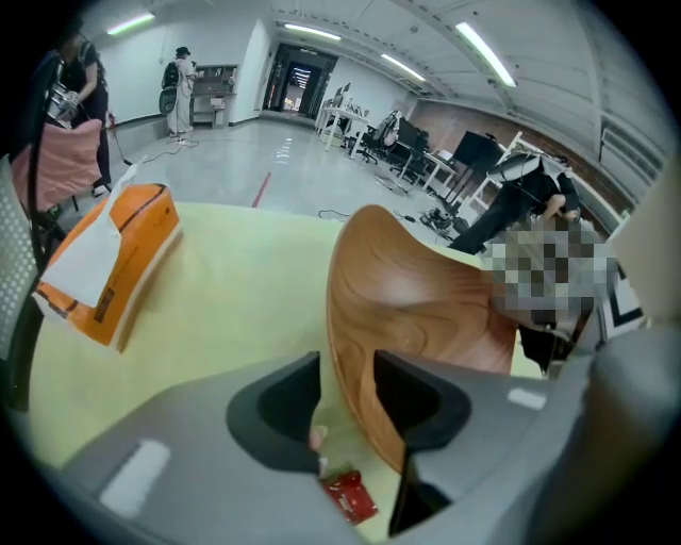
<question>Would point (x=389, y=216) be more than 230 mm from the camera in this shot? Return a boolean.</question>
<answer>False</answer>
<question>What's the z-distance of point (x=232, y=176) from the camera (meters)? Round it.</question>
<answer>1.02 m.</answer>
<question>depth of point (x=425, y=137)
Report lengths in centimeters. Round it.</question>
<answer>275 cm.</answer>
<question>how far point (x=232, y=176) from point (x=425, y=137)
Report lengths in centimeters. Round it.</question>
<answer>389 cm.</answer>
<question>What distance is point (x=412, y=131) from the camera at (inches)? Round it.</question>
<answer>70 in.</answer>
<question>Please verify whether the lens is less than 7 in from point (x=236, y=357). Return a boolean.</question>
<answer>True</answer>
